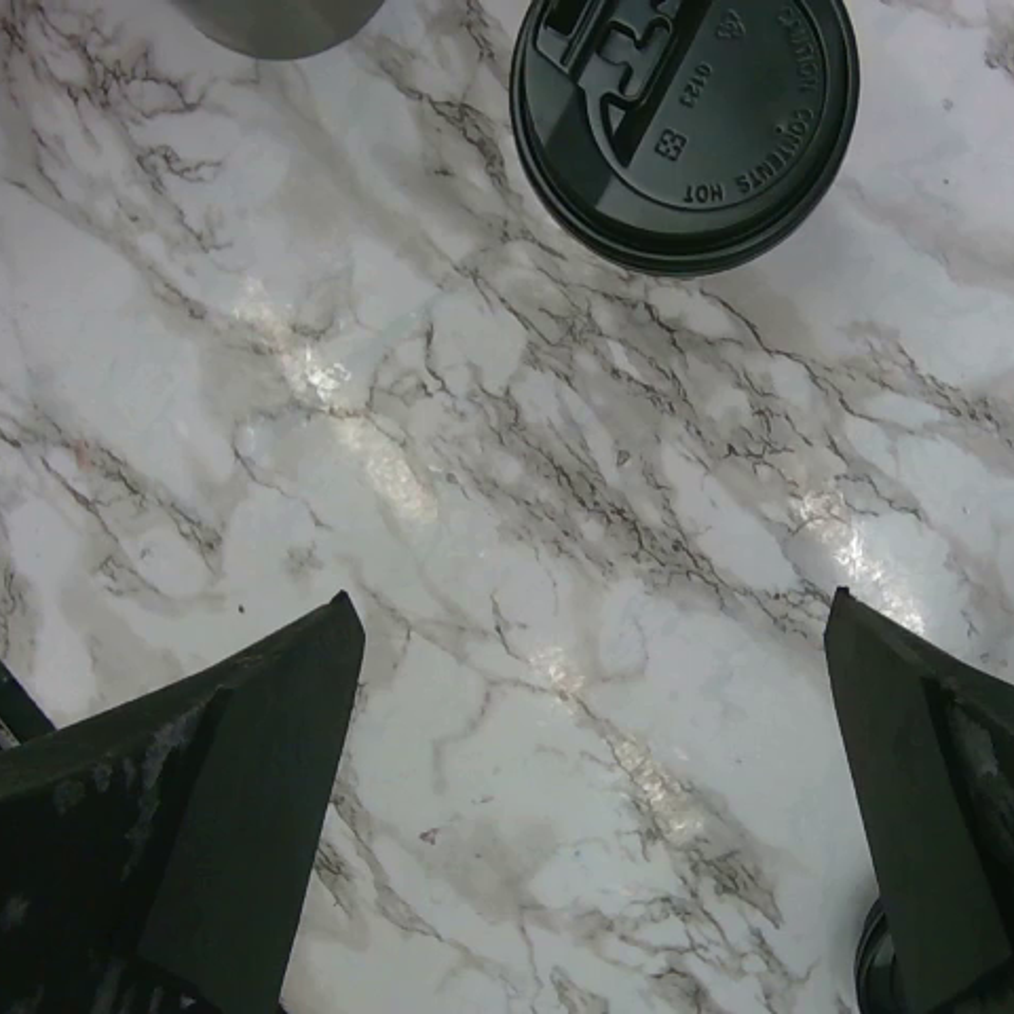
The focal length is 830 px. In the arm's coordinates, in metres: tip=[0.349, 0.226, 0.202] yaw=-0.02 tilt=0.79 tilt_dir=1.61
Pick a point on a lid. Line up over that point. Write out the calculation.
Lid: pixel (683, 125)
Spot straight below the gripper: (640, 523)
Gap right in the image: about 0.018 m
Gap up in the image: about 0.110 m
Image right, in the arm's axes = (cos(yaw), sin(yaw)) = (cos(-0.02), sin(-0.02)) = (1.000, -0.020)
Image up, in the arm's axes = (-sin(yaw), cos(yaw)) = (0.020, 1.000)
Move = gap right * image right + gap up * image up = 0.018 * (1.000, -0.020) + 0.110 * (0.020, 1.000) = (0.020, 0.110) m
Target = tip + move = (0.349, 0.226) + (0.020, 0.110) = (0.369, 0.336) m
Length of the move = sqrt(0.020^2 + 0.110^2) = 0.112 m
Lined up already (within 0.02 m)? 0.112 >= 0.02, so no
